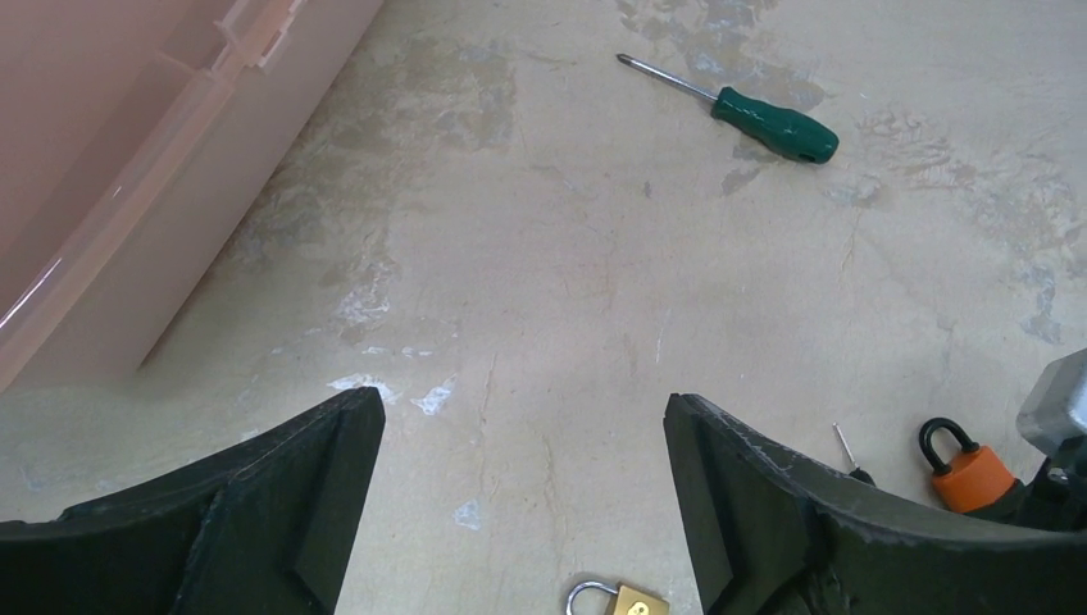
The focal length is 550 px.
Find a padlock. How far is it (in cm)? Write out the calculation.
Pixel: (972, 481)
Endpoints: (932, 484), (981, 446)
Size in pixels = sqrt((981 - 932)**2 + (484 - 446)**2) = 62 px
Real size ~ 4.1 cm
Depth = focal length * real size / size in pixels = 550 * 4.1 / 62 = 36.4 cm
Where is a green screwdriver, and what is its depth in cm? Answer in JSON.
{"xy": [790, 133], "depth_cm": 36.6}
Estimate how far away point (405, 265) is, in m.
0.342
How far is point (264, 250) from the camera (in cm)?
33.2
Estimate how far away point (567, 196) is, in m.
0.362
